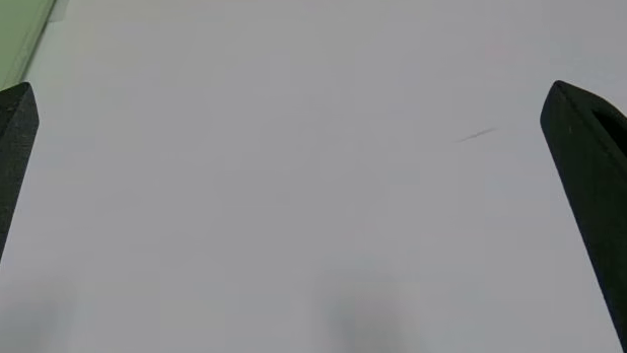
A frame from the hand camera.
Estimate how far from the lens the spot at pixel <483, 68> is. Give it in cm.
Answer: 31.8 cm.
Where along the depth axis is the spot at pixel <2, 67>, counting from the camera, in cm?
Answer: 29.7 cm.
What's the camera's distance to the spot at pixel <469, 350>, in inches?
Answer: 8.4 in.
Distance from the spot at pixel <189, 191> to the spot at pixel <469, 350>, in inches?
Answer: 4.4 in.
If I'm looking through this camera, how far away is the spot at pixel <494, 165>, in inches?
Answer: 10.7 in.
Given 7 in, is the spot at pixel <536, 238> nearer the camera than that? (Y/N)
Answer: N.
